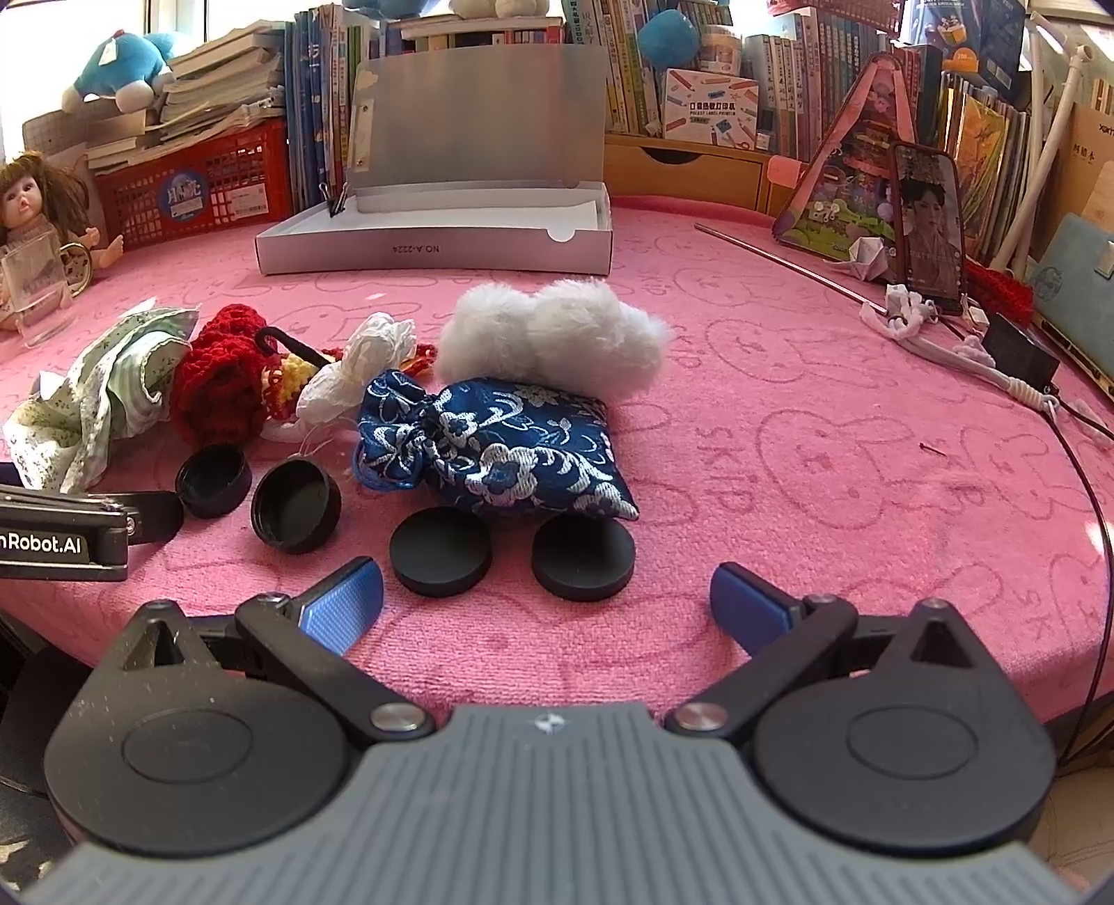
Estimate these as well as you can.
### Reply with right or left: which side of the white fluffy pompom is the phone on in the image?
right

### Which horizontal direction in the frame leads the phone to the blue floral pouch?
left

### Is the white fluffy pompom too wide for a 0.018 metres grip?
yes

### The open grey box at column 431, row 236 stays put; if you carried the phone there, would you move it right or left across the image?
left

